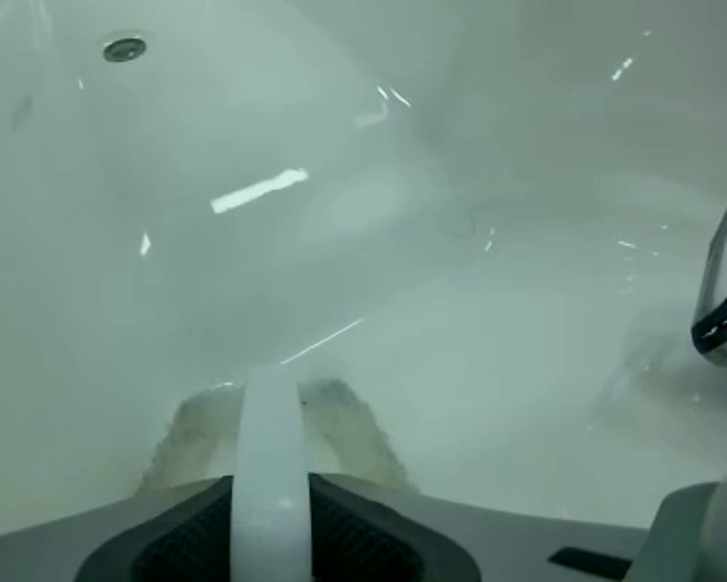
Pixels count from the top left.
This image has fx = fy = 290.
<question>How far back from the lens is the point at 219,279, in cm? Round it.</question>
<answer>About 26 cm.</answer>
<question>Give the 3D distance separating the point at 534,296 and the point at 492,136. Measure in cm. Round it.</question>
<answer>About 23 cm.</answer>
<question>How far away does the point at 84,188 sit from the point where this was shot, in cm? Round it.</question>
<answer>About 20 cm.</answer>
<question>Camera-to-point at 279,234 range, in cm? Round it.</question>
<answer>About 30 cm.</answer>
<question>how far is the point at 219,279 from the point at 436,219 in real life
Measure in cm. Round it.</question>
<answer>About 29 cm.</answer>
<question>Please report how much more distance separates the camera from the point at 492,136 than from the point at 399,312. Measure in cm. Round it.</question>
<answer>About 7 cm.</answer>
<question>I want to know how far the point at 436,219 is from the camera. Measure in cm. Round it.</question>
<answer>About 41 cm.</answer>
